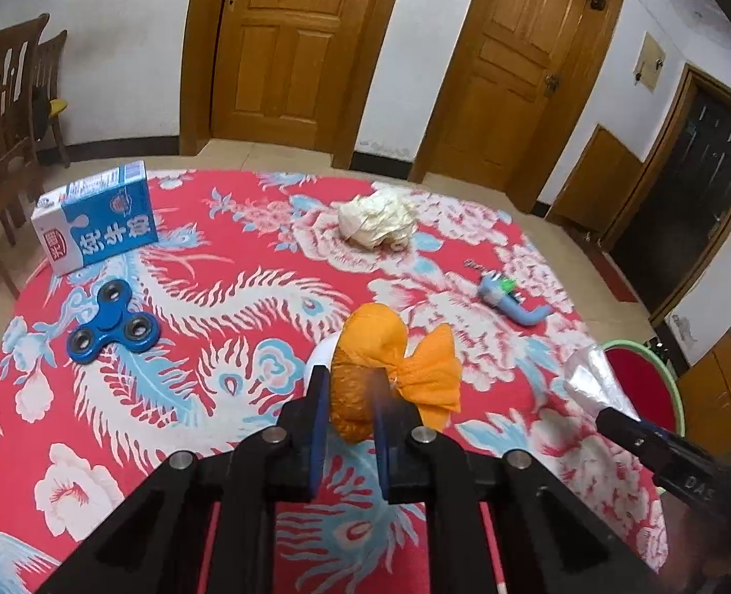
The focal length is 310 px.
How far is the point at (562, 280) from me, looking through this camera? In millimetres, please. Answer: Approximately 1490 mm.
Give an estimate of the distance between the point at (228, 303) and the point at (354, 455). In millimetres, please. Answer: Approximately 131 mm.
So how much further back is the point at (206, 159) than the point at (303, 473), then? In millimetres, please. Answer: Approximately 1344 mm.
